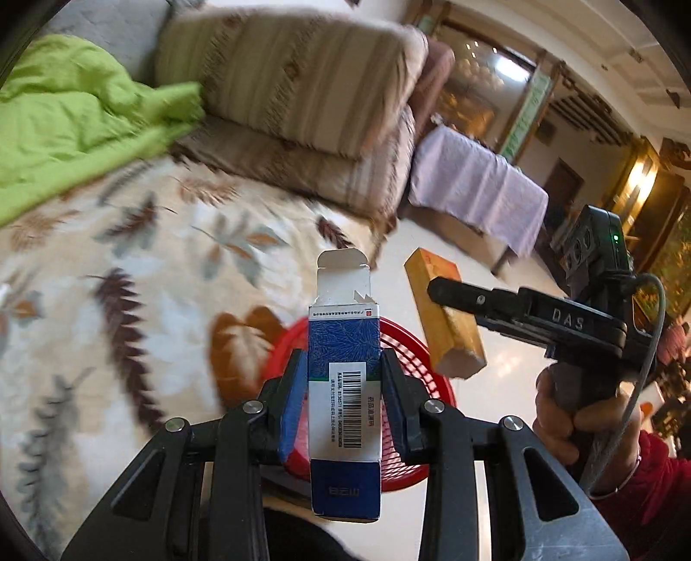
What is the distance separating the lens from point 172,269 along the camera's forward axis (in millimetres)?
270

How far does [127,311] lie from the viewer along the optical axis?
0.205m

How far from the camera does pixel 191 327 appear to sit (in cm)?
22.9

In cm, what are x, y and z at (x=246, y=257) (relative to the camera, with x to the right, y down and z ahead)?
(-13.1, -4.0, 33.8)

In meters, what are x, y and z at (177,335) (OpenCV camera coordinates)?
(-0.159, 0.046, 0.215)

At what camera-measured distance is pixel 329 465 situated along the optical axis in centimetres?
10.1

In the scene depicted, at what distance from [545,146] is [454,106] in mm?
1633

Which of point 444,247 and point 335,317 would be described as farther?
point 444,247

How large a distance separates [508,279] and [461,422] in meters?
2.184

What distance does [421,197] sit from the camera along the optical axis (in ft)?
5.670

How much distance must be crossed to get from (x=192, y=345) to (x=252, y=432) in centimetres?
18.7

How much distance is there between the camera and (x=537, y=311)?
0.365 ft

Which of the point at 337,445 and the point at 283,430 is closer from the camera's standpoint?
the point at 283,430

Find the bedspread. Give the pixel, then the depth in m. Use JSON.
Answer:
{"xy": [143, 267], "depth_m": 0.254}

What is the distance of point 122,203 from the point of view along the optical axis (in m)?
0.327

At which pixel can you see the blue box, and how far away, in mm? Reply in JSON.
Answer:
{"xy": [344, 389], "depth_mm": 95}

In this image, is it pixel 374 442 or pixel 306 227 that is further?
pixel 306 227

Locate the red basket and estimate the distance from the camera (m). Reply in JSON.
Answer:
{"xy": [406, 472], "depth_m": 0.192}

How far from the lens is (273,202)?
0.477 m

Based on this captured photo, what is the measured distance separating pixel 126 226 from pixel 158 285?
161 mm
